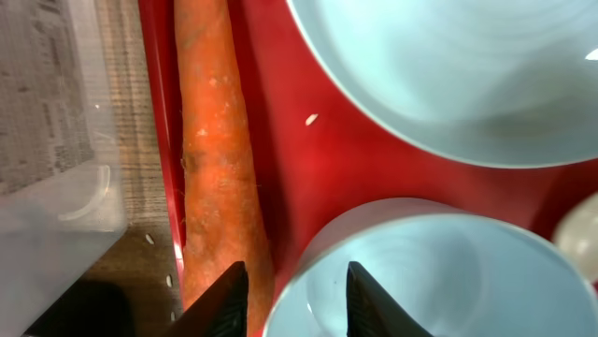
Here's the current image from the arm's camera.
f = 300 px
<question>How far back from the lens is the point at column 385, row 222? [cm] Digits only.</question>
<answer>12.9</answer>
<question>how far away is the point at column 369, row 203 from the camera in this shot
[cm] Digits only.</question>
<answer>14.1</answer>
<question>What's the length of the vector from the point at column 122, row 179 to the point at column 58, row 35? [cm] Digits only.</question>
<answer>6.8</answer>
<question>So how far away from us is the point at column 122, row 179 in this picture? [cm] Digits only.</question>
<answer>14.5</answer>
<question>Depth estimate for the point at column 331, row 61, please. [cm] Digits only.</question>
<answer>11.1</answer>
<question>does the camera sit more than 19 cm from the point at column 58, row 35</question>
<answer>No.</answer>
